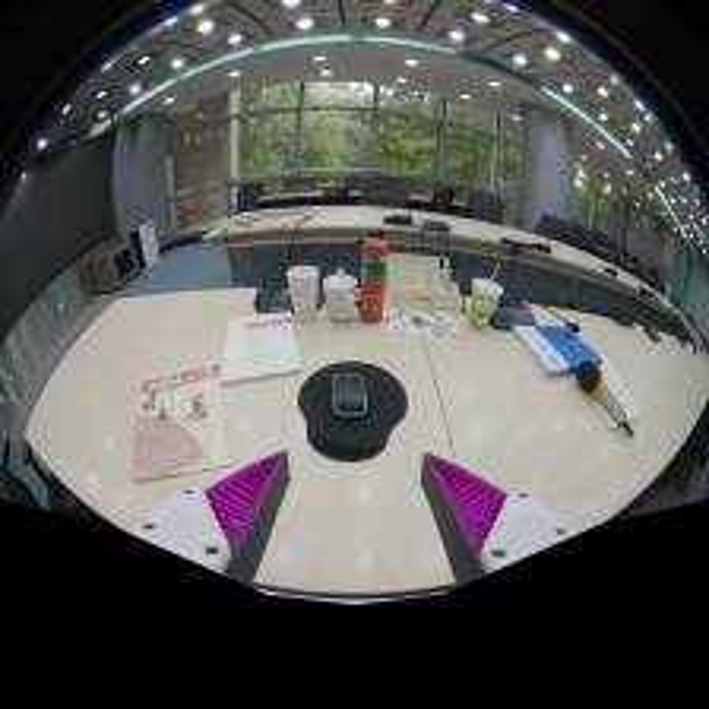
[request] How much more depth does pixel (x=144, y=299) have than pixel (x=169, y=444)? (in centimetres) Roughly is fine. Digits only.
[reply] 48
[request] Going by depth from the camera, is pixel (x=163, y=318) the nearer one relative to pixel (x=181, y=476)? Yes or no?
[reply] No
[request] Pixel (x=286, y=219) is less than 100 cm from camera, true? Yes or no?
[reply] No
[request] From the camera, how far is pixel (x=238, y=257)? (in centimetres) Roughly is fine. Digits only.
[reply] 216
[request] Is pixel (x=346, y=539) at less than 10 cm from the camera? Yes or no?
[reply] No
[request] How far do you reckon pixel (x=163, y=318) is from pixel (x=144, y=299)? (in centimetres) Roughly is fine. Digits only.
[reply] 29
